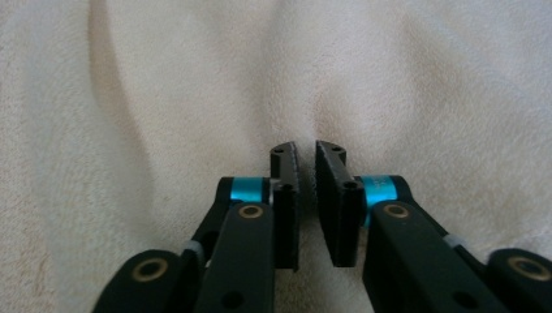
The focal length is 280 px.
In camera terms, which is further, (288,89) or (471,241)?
(288,89)

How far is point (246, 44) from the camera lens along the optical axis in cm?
16.3

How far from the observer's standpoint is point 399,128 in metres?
0.130

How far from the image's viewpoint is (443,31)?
148mm

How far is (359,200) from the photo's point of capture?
77 millimetres

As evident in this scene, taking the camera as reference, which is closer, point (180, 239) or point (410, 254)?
point (410, 254)

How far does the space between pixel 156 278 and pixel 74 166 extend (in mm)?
83

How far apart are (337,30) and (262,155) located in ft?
0.292

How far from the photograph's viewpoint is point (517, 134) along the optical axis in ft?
0.355

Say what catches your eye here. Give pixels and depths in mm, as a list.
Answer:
- towel (195,72): 160 mm

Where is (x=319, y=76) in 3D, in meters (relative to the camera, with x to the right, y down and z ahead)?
(0.022, -0.041, 0.144)

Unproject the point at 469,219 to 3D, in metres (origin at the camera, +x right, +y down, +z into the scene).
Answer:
(0.068, 0.022, 0.098)

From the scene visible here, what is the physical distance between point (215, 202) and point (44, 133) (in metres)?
0.091

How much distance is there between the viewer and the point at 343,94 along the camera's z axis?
0.140 m

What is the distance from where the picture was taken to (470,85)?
0.126 m

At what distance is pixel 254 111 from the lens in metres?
0.139

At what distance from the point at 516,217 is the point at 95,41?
214mm
